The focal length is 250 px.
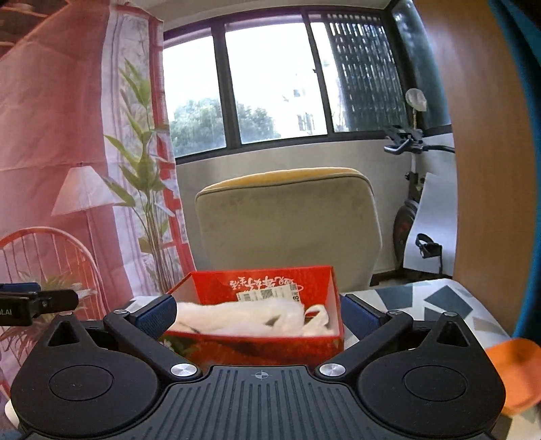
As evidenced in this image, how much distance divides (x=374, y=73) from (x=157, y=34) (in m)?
1.686

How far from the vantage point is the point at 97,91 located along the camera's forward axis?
0.574m

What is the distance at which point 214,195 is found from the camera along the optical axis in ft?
1.783

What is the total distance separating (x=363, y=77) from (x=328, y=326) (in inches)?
81.29

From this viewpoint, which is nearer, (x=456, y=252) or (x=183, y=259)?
(x=456, y=252)

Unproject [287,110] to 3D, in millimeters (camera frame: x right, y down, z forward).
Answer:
(222, -962, 1752)

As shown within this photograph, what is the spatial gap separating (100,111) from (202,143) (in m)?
1.323

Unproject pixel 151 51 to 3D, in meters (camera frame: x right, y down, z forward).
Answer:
(-0.465, -0.806, 0.805)

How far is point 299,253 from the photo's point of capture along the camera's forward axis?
0.580m

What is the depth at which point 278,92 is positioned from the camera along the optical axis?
172.5 cm

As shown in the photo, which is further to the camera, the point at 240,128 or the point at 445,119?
the point at 240,128

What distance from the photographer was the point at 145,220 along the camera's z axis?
83.3 centimetres

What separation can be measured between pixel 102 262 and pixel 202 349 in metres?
0.505

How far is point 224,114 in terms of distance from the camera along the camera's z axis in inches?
70.50

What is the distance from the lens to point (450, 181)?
1.054 meters

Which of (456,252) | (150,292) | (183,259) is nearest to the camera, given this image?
(456,252)

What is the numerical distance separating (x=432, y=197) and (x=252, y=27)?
1905mm

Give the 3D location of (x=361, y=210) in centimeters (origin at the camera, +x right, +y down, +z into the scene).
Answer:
(22.8, -5.9, 52.3)

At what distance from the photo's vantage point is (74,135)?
0.520 metres

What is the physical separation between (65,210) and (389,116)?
215.7cm

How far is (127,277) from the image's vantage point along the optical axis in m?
0.733

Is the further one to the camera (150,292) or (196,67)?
(196,67)

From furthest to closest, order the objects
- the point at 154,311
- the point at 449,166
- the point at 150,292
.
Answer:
the point at 449,166, the point at 150,292, the point at 154,311
